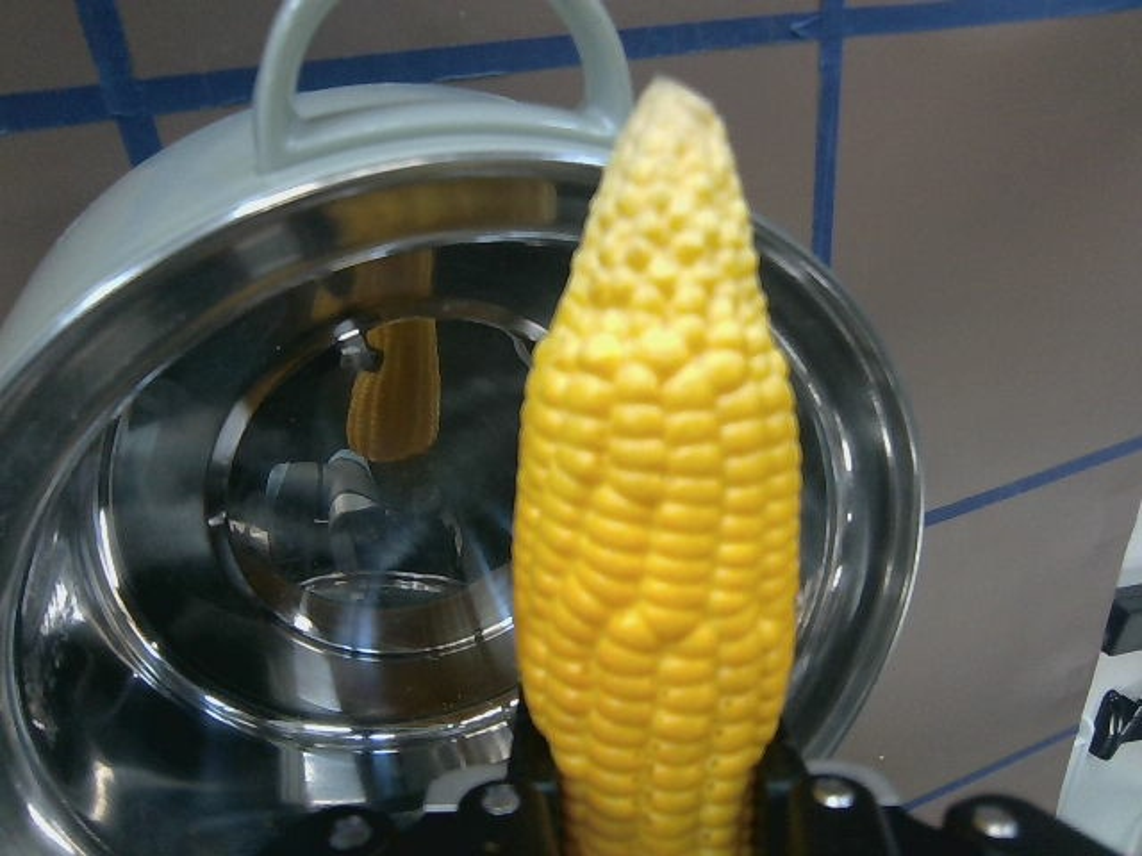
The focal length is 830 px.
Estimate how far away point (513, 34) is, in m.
0.265
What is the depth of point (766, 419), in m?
0.104
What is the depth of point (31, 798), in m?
0.179
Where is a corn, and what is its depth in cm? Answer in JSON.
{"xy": [661, 489], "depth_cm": 10.2}
